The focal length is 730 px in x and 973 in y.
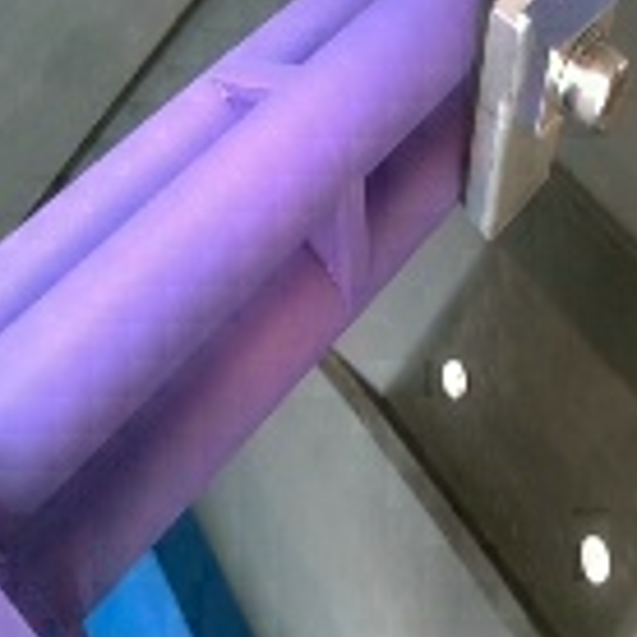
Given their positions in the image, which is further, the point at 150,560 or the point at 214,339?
the point at 150,560

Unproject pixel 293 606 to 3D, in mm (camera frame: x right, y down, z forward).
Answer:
(-10, 92, 318)

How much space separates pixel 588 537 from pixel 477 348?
72mm

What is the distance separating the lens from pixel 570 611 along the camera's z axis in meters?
0.27

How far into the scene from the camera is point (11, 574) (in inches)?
3.80

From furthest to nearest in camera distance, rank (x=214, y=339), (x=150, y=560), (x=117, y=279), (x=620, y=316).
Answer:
(x=150, y=560)
(x=620, y=316)
(x=214, y=339)
(x=117, y=279)

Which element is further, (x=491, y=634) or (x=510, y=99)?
(x=491, y=634)

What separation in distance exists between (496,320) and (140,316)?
23.1 cm

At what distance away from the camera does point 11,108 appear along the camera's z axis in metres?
0.40

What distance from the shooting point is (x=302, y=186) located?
0.10 m

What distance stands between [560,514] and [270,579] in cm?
12.7

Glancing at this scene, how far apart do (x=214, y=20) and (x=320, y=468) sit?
0.20 meters

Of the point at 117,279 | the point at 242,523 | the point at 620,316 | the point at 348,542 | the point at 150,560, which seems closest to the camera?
the point at 117,279

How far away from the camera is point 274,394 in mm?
123

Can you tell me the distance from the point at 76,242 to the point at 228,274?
1.08 inches

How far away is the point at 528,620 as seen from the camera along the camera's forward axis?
8.81 inches

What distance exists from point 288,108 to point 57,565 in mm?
59

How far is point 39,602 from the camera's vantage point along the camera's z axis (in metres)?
0.10

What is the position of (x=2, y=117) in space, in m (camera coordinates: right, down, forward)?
(-0.172, -0.083, 0.403)

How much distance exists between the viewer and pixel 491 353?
300 mm

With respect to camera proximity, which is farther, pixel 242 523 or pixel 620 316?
pixel 242 523

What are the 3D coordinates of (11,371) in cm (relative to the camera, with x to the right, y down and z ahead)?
(-3.7, 0.5, 9.0)

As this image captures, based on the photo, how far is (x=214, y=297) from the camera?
9.8cm
